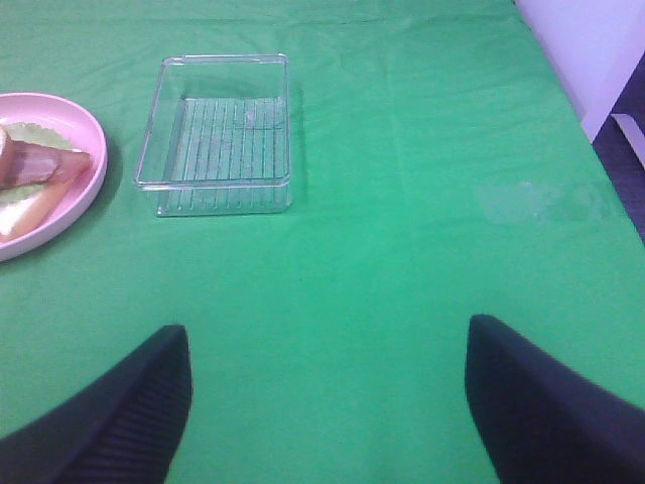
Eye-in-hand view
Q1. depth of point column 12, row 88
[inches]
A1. I'd estimate 22.8in.

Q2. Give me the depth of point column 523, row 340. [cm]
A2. It's 10.4cm away.

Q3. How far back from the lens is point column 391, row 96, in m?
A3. Maybe 0.586m.

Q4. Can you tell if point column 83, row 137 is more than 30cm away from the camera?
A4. yes

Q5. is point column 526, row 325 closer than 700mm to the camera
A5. yes

